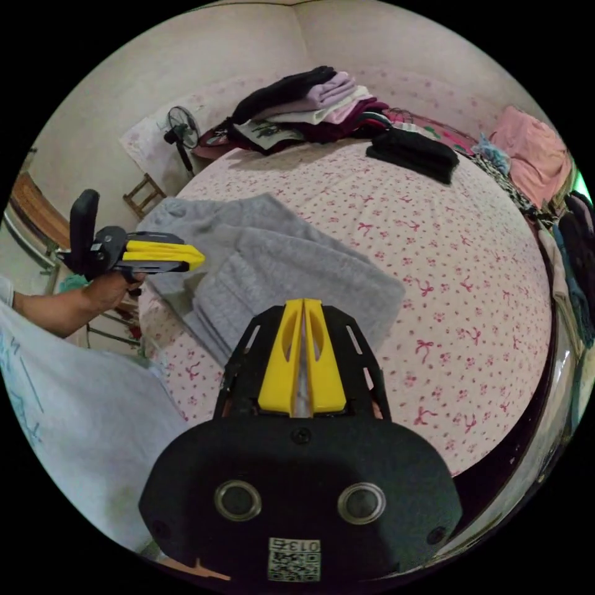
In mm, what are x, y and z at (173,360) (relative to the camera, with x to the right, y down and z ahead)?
(-258, 118, 293)

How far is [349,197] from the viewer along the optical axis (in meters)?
0.37

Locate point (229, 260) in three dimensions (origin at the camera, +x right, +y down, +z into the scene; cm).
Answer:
(-14.2, -8.9, 33.5)

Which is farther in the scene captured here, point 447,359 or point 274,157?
point 274,157

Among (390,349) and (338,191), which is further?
(338,191)

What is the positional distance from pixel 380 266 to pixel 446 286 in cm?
13.5

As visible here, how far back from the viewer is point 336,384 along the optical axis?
2.61 inches

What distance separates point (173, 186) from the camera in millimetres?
1412

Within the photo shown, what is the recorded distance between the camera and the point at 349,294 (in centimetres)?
25.3

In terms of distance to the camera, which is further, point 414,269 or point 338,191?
point 338,191

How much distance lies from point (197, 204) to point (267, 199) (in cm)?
24.7

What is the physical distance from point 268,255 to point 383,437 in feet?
0.99

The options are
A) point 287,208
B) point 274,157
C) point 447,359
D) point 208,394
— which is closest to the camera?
point 447,359

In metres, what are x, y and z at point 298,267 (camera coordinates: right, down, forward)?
(0.000, -0.060, 0.285)

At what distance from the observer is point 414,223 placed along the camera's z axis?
31.4 cm

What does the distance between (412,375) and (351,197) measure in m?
0.40

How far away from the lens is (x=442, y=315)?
0.23 metres

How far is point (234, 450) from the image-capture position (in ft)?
0.13

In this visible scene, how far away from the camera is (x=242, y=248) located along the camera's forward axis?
1.092 feet

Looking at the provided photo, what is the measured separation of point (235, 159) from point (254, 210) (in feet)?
1.81

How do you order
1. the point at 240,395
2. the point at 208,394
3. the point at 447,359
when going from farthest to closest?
the point at 208,394 > the point at 447,359 > the point at 240,395

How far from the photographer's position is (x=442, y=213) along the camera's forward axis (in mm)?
314

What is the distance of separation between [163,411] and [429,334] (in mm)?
502
